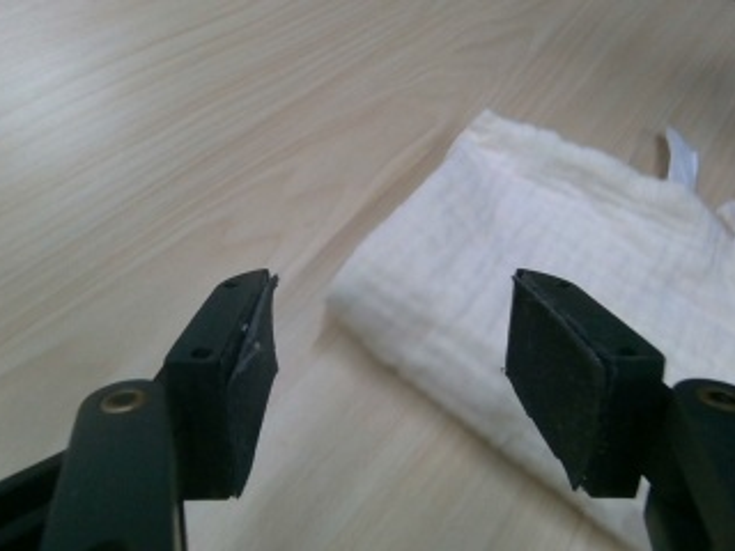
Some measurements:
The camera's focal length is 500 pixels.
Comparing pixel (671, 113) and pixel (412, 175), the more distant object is pixel (671, 113).
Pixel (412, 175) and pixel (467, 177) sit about 2.8 centimetres from each other.
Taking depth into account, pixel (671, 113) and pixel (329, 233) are 23.7 centimetres apart.
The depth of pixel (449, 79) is 28.8 centimetres.
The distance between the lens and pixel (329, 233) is 21.5 centimetres.
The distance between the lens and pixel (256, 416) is 8.8 centimetres.
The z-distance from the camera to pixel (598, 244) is 22.6 centimetres.
